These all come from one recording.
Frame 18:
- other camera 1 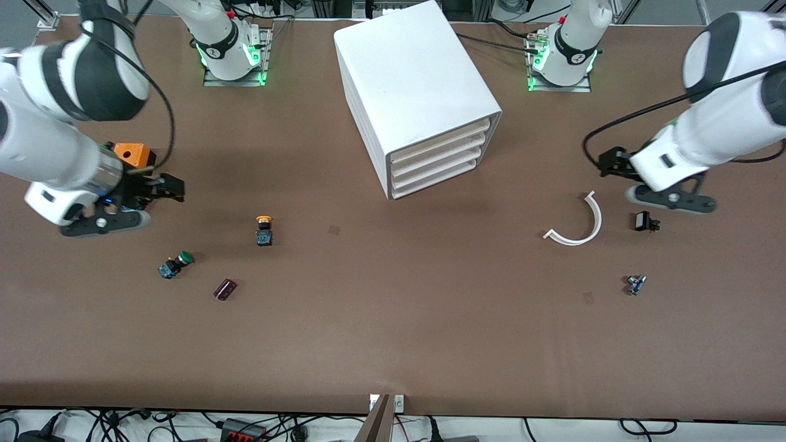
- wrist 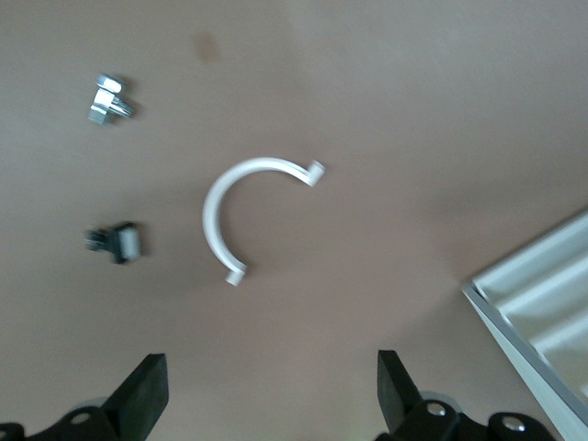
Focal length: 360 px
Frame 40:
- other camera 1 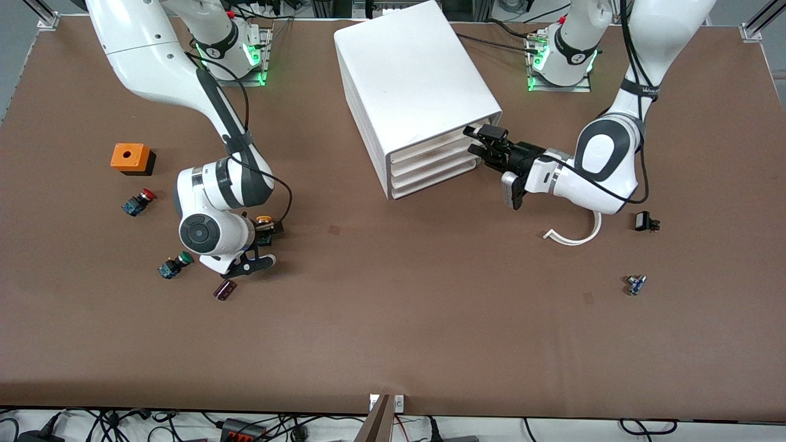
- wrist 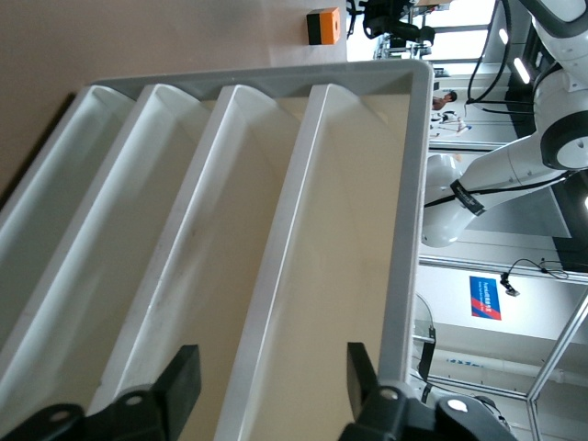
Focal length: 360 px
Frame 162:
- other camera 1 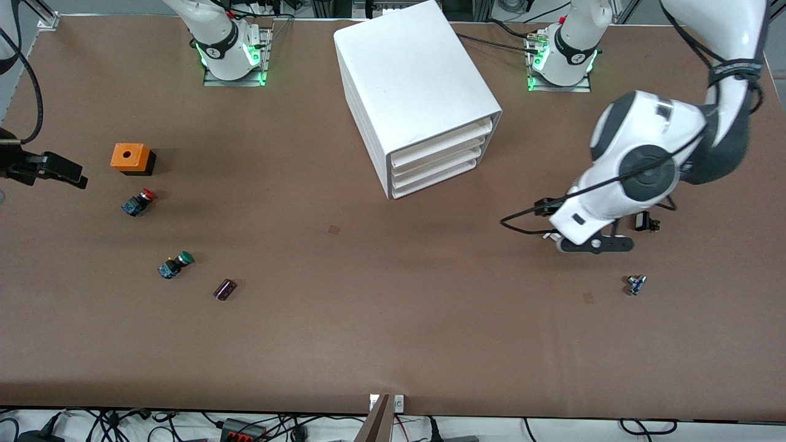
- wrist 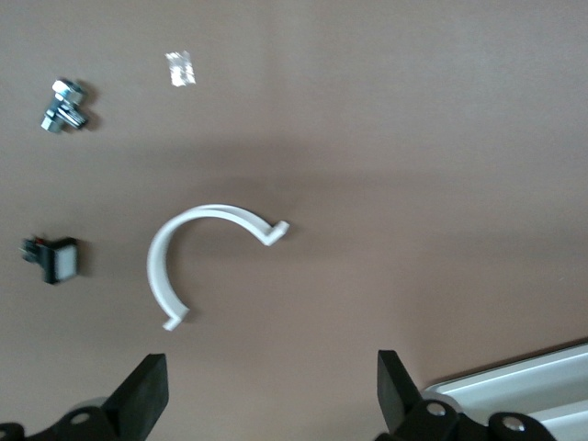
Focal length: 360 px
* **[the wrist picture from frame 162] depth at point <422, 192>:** 36.6 centimeters
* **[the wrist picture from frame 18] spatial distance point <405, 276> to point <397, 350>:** 12.4 centimeters
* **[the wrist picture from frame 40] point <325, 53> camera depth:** 108.0 centimeters
